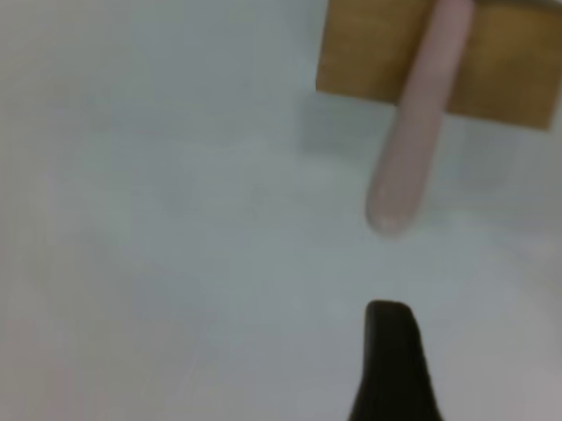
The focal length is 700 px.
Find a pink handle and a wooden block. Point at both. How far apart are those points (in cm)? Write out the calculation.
Pink handle: pixel (398, 184), depth ≈ 19.0 cm
Wooden block: pixel (518, 51), depth ≈ 19.0 cm
Offset in the image plane ≈ 4.8 cm
Depth offset = 19.0 − 19.0 = 0.0 cm
Total distance = √(offset in the image plane² + depth offset²) = √(4.8² + 0.0²) = 4.8 cm
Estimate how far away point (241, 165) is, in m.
0.236
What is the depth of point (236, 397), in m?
0.263
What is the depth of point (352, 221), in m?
0.235
